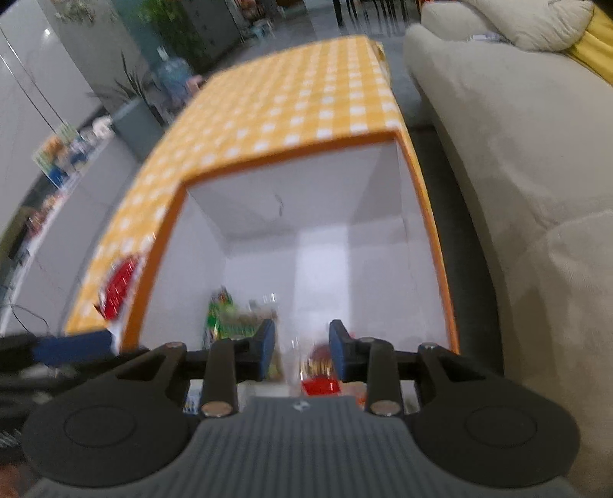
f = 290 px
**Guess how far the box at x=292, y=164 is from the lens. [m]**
0.246 meters.

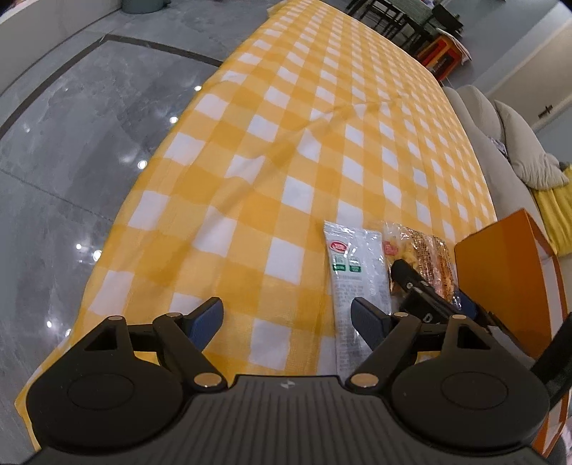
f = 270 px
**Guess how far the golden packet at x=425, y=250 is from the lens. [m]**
0.226 meters.

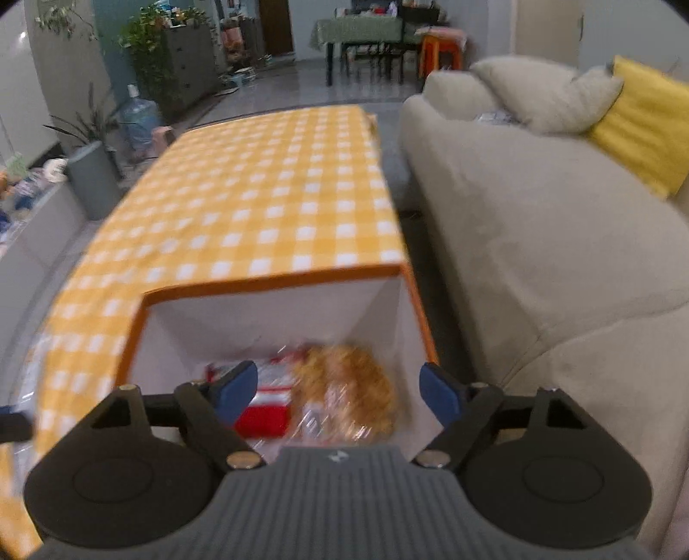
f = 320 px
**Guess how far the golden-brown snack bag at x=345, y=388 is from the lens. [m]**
0.241 meters.

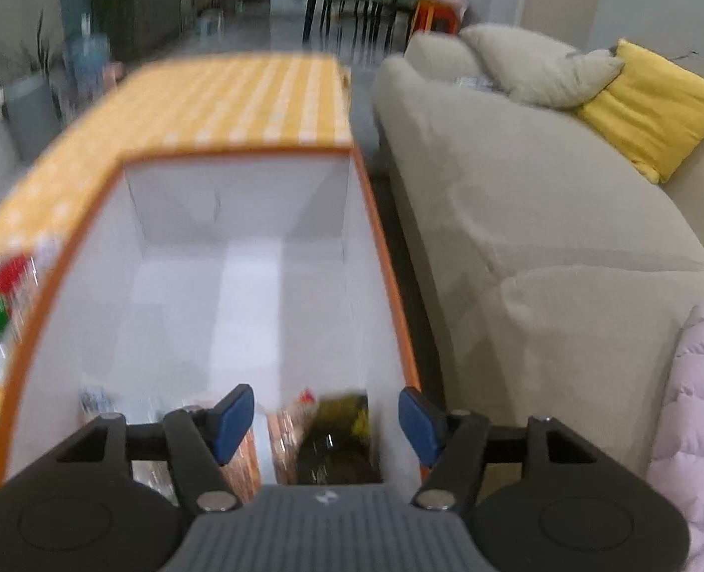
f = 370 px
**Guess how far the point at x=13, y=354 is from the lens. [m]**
0.138 meters.

